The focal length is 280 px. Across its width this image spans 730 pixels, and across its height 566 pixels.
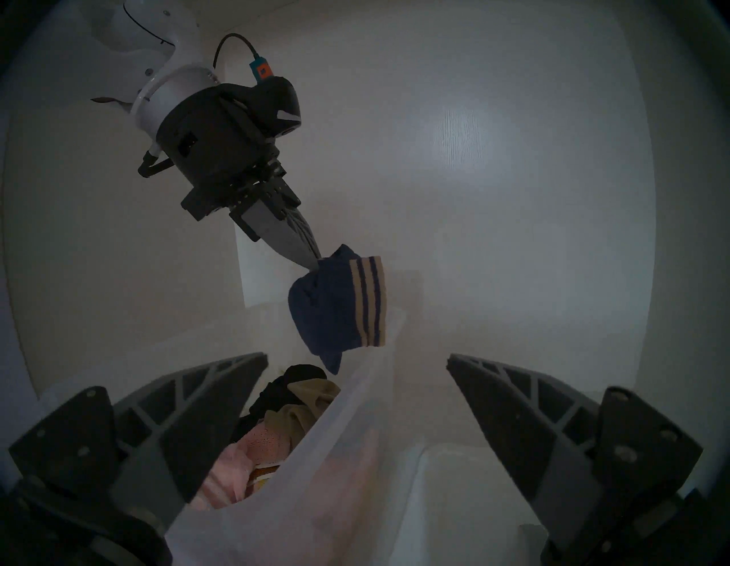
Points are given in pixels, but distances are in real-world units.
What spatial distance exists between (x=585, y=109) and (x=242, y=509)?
73.4 cm

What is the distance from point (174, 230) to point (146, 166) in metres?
0.391

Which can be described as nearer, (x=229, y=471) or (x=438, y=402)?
(x=229, y=471)

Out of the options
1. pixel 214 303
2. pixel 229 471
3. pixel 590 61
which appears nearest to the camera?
pixel 229 471

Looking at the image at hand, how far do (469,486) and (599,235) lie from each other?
0.503 meters

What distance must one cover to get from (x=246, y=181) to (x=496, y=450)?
0.239 meters

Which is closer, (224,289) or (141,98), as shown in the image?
(141,98)

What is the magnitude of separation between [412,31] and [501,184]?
0.376 m

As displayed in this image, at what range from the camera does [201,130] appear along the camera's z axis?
0.188 m

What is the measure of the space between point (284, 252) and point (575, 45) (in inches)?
27.02

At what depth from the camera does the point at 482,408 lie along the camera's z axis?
0.278ft

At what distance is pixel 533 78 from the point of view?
18.03 inches

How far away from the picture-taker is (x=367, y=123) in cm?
57.7

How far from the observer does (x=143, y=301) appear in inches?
19.66

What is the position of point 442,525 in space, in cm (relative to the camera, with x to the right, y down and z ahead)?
(9.7, 29.2, 28.2)

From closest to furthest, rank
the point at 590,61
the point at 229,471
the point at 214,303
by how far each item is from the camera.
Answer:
1. the point at 229,471
2. the point at 590,61
3. the point at 214,303

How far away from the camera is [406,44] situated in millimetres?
519

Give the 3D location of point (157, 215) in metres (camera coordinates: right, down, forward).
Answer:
(-0.421, -0.132, 0.527)

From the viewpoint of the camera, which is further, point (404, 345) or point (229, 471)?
point (404, 345)

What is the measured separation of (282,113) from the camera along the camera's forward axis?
0.644 ft

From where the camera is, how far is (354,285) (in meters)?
0.246

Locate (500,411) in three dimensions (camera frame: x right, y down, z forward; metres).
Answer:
(0.041, 0.039, 0.076)

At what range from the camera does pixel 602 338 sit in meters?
0.500
